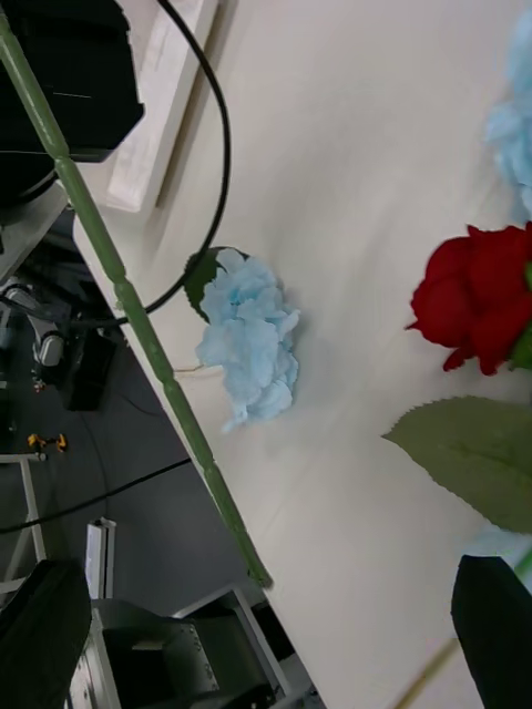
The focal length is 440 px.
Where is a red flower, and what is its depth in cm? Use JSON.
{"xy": [479, 294], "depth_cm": 22.2}
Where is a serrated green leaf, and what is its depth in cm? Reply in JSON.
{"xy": [488, 456], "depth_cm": 24.0}
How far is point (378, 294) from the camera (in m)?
0.353
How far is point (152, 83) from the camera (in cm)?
72.8
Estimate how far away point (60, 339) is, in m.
2.586
